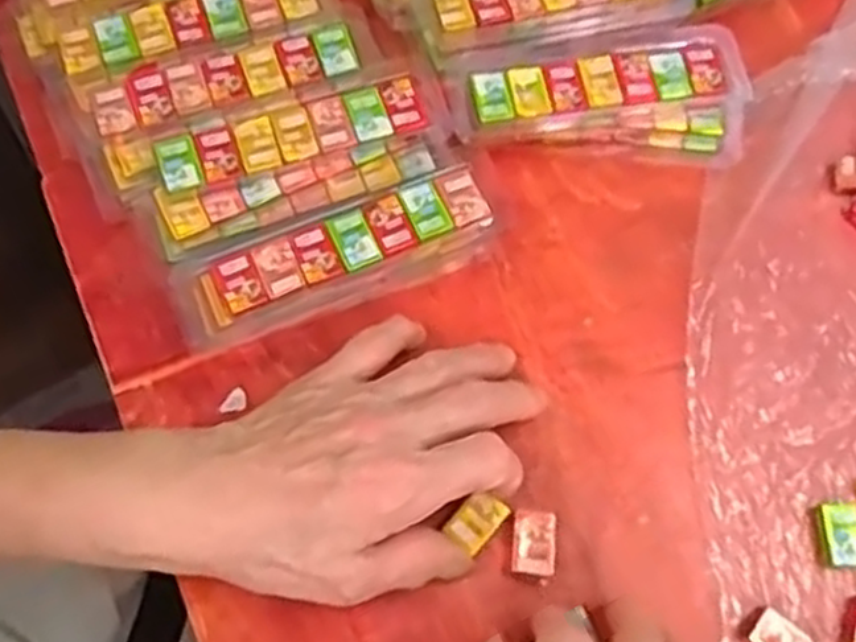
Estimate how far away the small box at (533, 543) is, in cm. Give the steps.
Edge pixels: (536, 510), (532, 577)
Real size ≈ 2.7 cm
Size in the image = √((536 − 532)² + (577 − 510)²) = 67 px
Focal length ≈ 950 px
Depth = focal length × real size / size in the image = 950 × 2.7 / 67 = 38.3 cm
